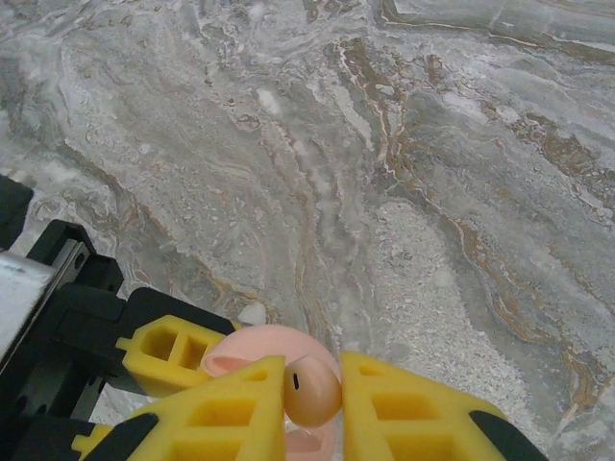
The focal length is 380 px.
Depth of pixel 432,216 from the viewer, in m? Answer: Around 0.258 m.
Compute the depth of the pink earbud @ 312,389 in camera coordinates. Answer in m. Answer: That's 0.085 m.
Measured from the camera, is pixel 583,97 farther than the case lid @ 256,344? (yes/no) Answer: Yes
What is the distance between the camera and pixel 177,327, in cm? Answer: About 12.8 cm.
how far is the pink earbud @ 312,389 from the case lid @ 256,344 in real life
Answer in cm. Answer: I'd say 3.5 cm.
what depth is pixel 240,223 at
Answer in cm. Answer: 28.2 cm from the camera.
